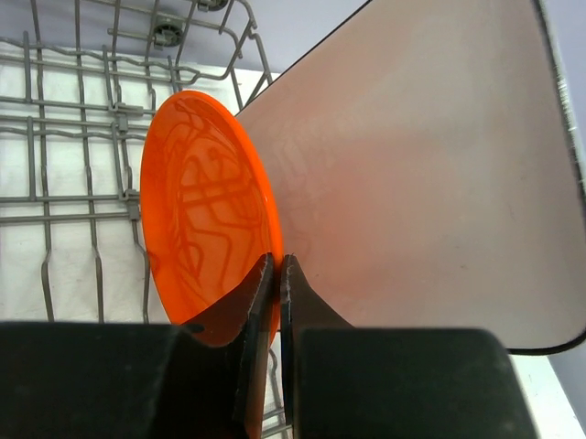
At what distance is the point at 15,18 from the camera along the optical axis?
0.924 feet

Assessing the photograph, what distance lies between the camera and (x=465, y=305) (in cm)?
13.6

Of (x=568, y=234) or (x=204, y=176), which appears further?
(x=204, y=176)

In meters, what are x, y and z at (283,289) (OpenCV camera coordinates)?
(-0.003, 0.019, 0.105)

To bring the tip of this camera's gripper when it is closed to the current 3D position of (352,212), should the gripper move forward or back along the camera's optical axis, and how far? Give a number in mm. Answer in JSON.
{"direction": "forward", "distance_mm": 30}

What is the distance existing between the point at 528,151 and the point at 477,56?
0.041 metres

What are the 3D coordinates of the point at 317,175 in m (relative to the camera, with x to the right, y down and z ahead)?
(0.013, -0.028, 0.199)

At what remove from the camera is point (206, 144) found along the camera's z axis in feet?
0.608

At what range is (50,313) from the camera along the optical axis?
0.237 metres

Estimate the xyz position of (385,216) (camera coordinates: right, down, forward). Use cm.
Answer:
(4.2, -0.4, 16.5)

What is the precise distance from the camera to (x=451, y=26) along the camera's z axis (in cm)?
13.6

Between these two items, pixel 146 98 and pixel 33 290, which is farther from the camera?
pixel 146 98

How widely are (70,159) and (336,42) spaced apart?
0.741 feet

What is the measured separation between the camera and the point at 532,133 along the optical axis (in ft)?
0.382

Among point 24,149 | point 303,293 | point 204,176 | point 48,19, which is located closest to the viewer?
point 303,293

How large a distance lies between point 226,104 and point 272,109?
17.0 cm

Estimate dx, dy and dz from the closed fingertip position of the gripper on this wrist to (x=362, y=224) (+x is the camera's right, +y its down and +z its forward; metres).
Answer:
(0.040, -0.017, 0.026)

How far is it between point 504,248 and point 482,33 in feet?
0.254

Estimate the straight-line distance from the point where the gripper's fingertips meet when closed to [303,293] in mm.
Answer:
50

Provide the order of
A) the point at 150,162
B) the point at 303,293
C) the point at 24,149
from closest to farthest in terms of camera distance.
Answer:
1. the point at 303,293
2. the point at 150,162
3. the point at 24,149

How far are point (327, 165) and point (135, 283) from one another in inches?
6.90

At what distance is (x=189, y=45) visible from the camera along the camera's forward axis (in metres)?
0.352

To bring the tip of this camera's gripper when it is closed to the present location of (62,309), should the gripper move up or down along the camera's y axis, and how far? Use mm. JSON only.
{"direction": "down", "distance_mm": 41}

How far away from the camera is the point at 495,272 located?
0.418ft

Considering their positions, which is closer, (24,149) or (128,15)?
(24,149)

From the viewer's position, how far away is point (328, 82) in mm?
187
